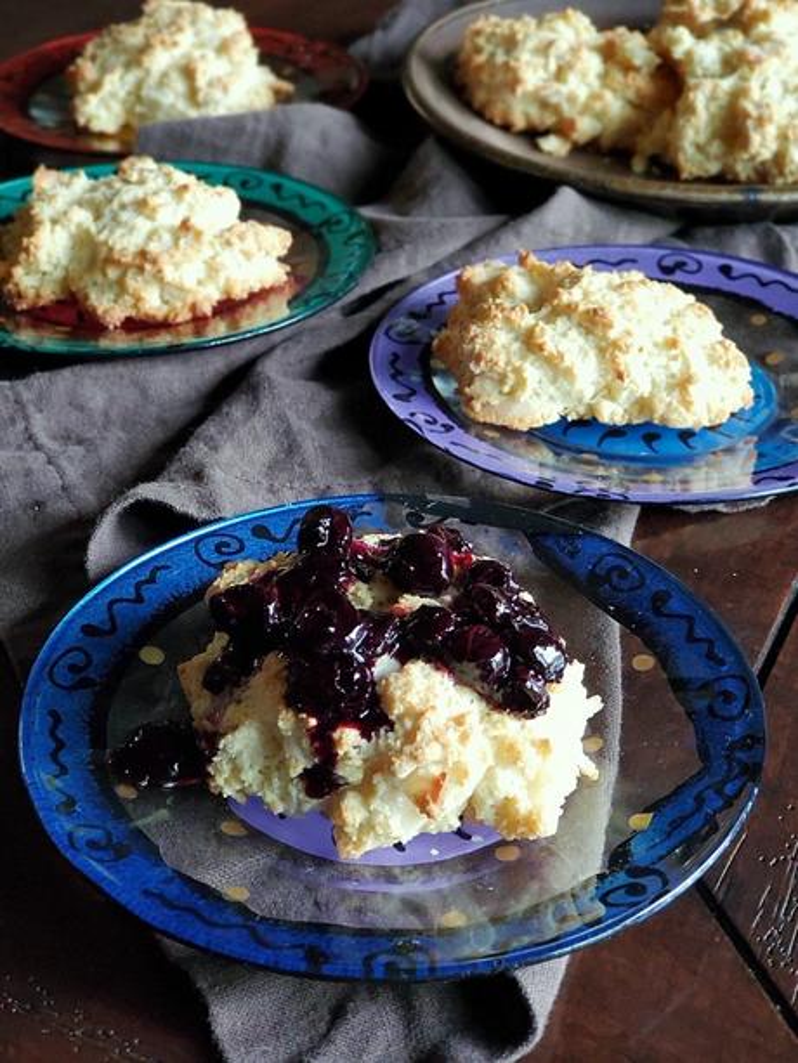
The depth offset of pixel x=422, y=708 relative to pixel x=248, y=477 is -7.1 inches.
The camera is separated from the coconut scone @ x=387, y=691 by 21.0 inches.
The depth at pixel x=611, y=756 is 22.0 inches.
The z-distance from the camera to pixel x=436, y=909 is 20.3 inches.
